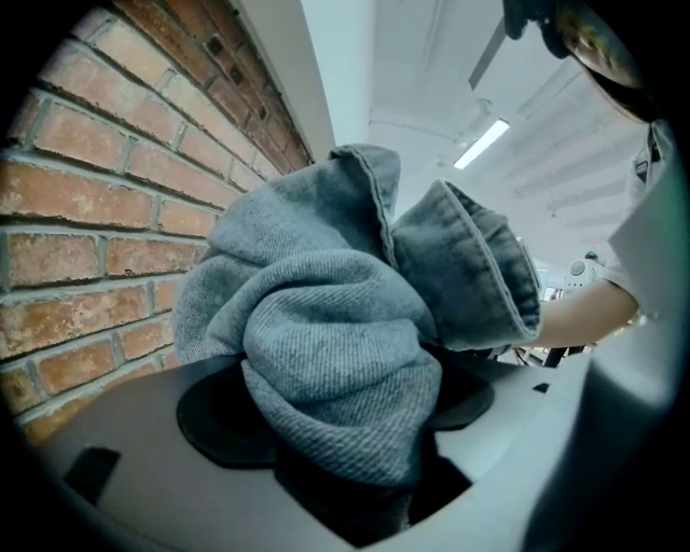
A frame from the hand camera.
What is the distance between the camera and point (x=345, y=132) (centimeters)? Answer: Seen from the camera, point (x=345, y=132) lies at a depth of 51 centimeters.
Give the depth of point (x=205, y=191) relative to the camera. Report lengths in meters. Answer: Point (x=205, y=191) appears at a camera distance of 0.20 meters.
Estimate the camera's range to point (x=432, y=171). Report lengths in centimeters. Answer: The depth of point (x=432, y=171) is 253 centimeters.
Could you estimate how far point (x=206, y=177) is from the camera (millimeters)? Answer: From the lens, point (x=206, y=177) is about 196 millimeters away.
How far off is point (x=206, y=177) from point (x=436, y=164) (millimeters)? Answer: From point (x=436, y=164) to point (x=206, y=177) it is 3255 millimeters.
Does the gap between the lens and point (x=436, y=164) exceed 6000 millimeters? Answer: No
